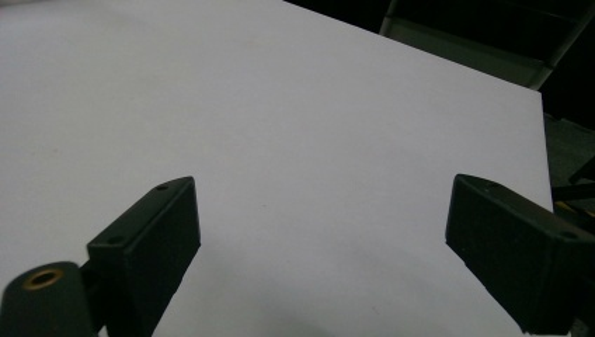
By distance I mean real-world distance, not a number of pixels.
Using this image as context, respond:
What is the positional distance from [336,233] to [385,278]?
1.40 inches

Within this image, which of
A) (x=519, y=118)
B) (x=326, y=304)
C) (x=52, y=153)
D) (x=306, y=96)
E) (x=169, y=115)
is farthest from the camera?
(x=519, y=118)

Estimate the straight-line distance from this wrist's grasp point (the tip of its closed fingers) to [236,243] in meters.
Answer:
0.072

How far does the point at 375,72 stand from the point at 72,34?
0.314 m

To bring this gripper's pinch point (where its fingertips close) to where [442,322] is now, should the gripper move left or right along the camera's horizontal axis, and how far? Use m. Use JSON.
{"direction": "right", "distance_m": 0.064}

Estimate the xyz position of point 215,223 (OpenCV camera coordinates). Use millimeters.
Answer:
(-45, 31, 168)

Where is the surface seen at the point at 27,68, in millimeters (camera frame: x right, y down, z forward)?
(-210, -78, 237)

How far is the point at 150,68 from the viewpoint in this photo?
272 mm

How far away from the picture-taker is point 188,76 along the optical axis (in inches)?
10.79

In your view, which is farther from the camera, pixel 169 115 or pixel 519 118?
pixel 519 118

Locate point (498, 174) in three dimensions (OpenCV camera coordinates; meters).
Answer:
(0.169, 0.006, 0.254)

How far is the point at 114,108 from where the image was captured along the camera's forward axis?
0.221 metres

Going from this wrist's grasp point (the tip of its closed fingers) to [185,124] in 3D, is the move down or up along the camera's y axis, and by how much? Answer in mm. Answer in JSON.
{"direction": "up", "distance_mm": 39}

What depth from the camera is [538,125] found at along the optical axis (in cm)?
33.6

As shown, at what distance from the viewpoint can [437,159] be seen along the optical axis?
25.4 centimetres

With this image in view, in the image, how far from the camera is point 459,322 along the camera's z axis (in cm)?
15.3

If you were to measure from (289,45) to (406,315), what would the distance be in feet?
1.034

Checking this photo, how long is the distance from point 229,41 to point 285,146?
0.186m

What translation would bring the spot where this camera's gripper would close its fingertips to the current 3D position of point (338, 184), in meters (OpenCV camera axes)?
(0.020, 0.005, 0.097)

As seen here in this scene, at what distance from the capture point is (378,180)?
0.721 feet

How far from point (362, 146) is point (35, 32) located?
1.021ft

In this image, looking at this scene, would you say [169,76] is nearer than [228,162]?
No

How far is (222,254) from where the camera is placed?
155 mm

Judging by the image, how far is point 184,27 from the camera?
1.138 ft

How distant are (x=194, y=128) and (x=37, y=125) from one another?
3.80 inches

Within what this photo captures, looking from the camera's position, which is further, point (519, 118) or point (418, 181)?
point (519, 118)

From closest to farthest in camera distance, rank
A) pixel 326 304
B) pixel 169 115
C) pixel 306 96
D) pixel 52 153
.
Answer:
pixel 326 304
pixel 52 153
pixel 169 115
pixel 306 96
